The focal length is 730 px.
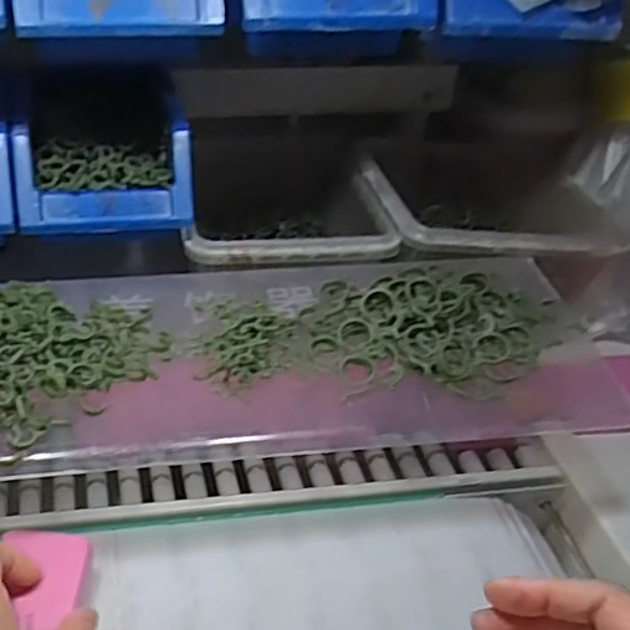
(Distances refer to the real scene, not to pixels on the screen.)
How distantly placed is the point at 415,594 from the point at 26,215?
36.1cm

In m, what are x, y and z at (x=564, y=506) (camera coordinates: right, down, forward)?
(0.186, 0.146, 0.571)

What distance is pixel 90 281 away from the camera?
0.508 metres

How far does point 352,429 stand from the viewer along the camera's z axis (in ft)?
1.443

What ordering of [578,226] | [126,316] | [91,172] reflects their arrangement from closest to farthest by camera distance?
[126,316]
[91,172]
[578,226]

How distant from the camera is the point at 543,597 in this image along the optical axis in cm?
30.1

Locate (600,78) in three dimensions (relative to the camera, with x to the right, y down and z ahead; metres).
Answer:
(0.226, -0.186, 0.677)

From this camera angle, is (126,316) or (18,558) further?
(126,316)

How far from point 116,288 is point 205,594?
221 millimetres

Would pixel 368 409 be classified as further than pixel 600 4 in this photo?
No

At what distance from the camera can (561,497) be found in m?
0.571

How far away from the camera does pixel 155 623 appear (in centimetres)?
40.5

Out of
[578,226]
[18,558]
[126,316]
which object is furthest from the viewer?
[578,226]

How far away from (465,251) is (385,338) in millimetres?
133

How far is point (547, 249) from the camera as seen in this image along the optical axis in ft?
1.994

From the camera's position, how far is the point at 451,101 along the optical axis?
2.395 ft

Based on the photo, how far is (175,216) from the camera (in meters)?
0.531

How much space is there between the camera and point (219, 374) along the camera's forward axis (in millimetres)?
448

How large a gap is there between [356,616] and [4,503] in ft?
0.819

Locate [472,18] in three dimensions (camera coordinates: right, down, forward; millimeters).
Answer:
(95, -184, 519)

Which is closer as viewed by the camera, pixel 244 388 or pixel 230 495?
pixel 244 388

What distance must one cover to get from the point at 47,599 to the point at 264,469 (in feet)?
0.644

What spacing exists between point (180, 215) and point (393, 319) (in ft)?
0.556
